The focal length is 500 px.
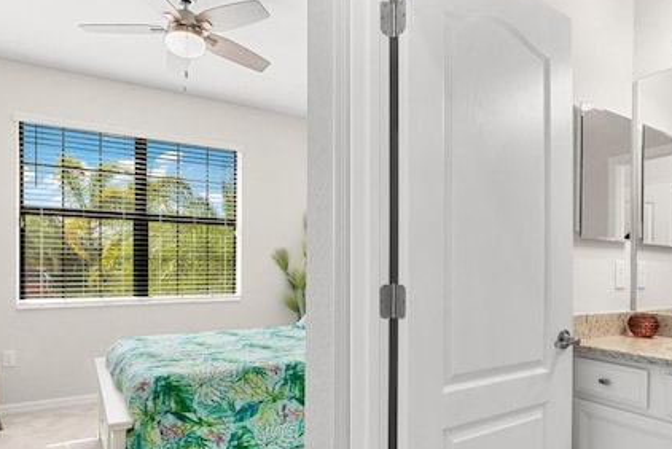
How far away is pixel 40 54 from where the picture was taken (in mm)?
3786

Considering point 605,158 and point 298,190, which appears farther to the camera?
point 298,190

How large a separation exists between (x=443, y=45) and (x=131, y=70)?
11.1 ft

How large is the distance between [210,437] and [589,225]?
6.14ft

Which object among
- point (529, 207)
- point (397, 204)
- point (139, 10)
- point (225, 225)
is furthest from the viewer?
point (225, 225)

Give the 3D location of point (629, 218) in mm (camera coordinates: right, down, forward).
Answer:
(1304, -19, 2199)

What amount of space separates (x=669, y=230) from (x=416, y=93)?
1509mm

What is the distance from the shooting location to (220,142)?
482cm

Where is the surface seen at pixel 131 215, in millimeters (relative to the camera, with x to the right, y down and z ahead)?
(-1812, -66, 4427)

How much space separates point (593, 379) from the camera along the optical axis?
1746 mm

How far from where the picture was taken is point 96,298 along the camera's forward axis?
4196 millimetres

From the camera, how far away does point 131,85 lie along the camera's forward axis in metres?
4.39

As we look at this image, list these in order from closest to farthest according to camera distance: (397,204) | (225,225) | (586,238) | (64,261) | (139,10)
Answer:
(397,204) < (586,238) < (139,10) < (64,261) < (225,225)

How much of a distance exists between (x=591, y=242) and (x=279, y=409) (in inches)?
63.6

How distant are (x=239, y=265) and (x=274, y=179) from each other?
3.10ft

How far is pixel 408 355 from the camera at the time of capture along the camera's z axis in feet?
4.10

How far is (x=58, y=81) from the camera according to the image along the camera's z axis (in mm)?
4084

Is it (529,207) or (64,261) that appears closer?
(529,207)

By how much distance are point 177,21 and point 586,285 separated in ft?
7.91

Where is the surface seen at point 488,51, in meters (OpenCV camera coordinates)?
(0.45, -0.50, 1.50)

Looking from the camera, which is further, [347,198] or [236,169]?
[236,169]

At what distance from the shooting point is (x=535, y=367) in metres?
1.54

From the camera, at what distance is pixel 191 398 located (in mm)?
2119
